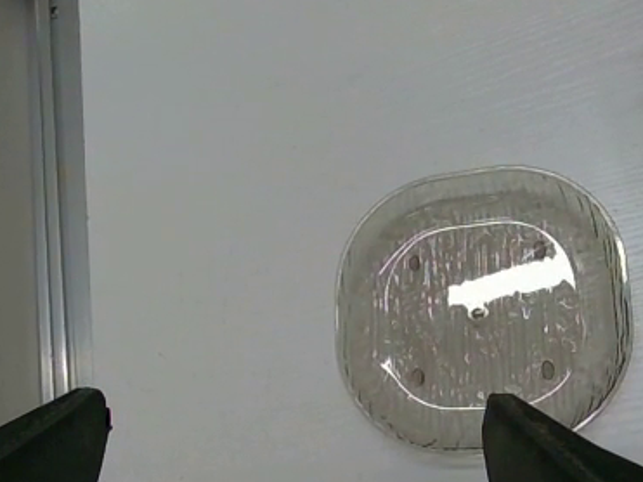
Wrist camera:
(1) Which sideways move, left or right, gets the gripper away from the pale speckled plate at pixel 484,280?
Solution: left
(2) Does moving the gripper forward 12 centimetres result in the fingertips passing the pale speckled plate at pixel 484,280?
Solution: no
